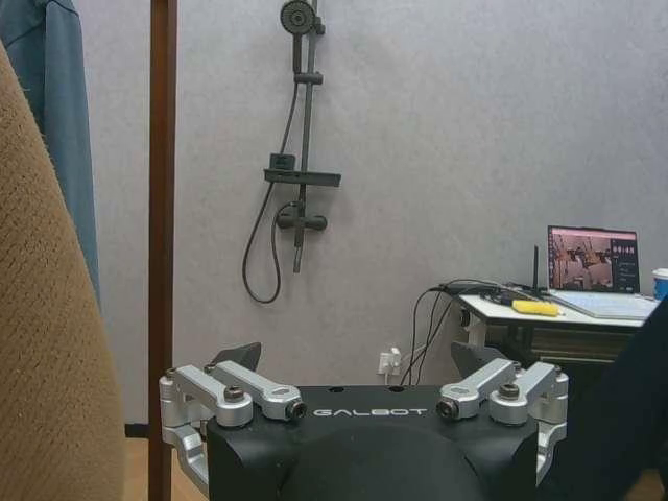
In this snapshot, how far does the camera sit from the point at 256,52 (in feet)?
5.11

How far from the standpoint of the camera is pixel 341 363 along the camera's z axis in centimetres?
169.8

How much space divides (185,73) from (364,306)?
1.15 m

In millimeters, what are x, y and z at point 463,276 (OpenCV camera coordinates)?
(518, 81, 1661)

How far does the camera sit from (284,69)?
1.56 metres

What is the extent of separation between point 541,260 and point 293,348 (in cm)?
106.1

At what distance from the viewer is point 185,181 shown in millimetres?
1609

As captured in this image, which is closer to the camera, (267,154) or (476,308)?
(476,308)

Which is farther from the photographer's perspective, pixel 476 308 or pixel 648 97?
pixel 648 97

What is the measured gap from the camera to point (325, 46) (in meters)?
1.56

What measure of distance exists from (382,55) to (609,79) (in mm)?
884

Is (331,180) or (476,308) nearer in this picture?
(476,308)

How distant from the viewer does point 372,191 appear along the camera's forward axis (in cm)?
162.0

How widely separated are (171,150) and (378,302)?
3.435 feet

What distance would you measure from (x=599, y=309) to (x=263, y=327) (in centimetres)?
119.0

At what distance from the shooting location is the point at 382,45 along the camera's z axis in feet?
5.11

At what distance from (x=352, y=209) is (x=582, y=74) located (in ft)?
3.38

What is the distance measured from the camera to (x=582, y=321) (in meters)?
1.14

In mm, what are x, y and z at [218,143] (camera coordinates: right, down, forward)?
(-456, -438, 1595)

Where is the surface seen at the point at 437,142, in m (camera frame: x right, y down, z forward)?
(0.398, -0.443, 1.599)

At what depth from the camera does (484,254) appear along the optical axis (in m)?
1.65
